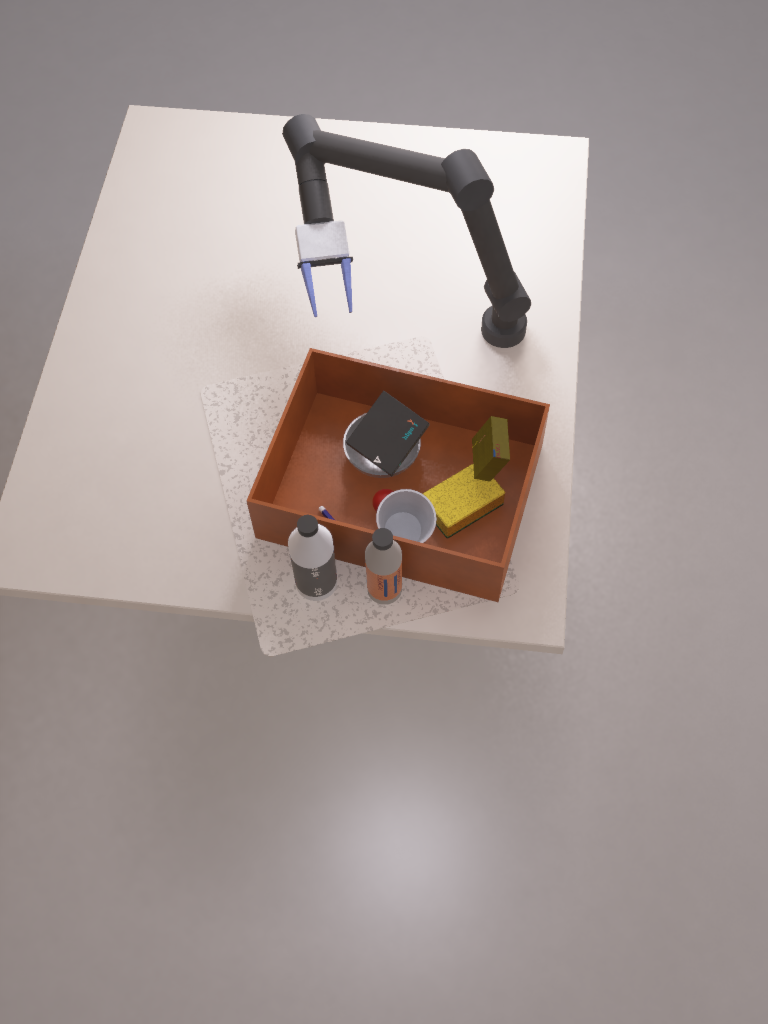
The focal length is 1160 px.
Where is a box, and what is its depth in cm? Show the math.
Position in the image: (490, 449)
Endpoints: (489, 418), (492, 478)
Size in pixels = √((492 − 489)² + (478 − 418)²) = 60 px
Physical size ≈ 9.4 cm
Distance = focal length × physical size ÷ size in pixels = 1160 × 9.4 ÷ 60 = 181.7 cm
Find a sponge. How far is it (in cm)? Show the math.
Position in the image: (463, 501)
Endpoints: (436, 515), (494, 480)
Size in pixels = √((494 − 436)² + (515 − 480)²) = 68 px
Physical size ≈ 11.3 cm
Distance = focal length × physical size ÷ size in pixels = 1160 × 11.3 ÷ 68 = 192.8 cm
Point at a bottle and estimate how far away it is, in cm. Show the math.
Position in the image: (312, 559)
Endpoints: (291, 560), (333, 554)
Size in pixels = √((333 − 291)² + (560 − 554)²) = 42 px
Physical size ≈ 6.3 cm
Distance = focal length × physical size ÷ size in pixels = 1160 × 6.3 ÷ 42 = 174.0 cm
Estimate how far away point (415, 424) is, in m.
1.83
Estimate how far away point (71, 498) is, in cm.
189.6
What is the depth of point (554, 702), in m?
2.54
